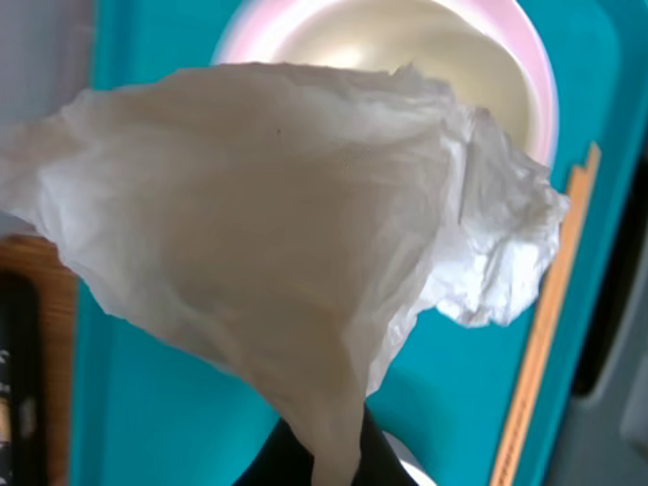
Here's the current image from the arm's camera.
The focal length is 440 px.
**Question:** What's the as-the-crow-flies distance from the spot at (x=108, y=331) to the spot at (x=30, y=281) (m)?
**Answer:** Looks like 0.056 m.

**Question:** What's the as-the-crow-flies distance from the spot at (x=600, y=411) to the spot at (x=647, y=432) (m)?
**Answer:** Looks like 0.030 m.

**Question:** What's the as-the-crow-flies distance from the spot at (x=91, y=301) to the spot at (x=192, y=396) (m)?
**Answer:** Looks like 0.087 m.

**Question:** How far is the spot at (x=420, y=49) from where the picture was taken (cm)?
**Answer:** The camera is 22.7 cm from the spot at (x=420, y=49).

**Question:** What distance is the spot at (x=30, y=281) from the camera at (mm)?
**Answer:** Roughly 270 mm.

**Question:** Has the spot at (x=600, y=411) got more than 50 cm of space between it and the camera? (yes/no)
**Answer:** No.

